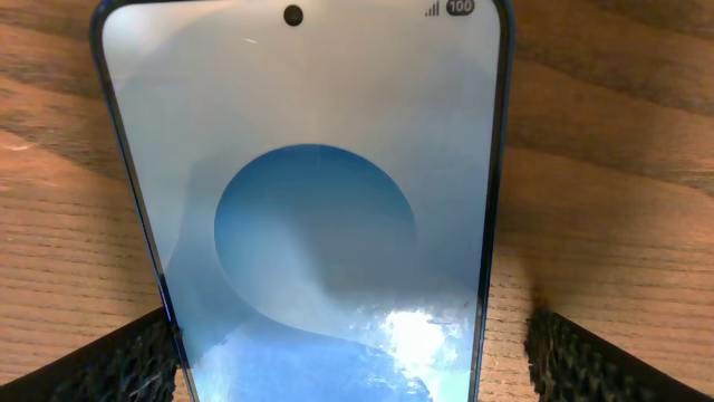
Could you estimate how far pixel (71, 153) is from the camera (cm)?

8.0cm.

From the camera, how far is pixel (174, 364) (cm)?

9.4cm.

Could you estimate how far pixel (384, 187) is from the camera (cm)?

8.1cm.

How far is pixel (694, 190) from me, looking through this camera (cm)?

8.1cm.

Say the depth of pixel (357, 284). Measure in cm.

9.0cm.

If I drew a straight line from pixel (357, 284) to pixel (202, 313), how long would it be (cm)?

4.1cm.

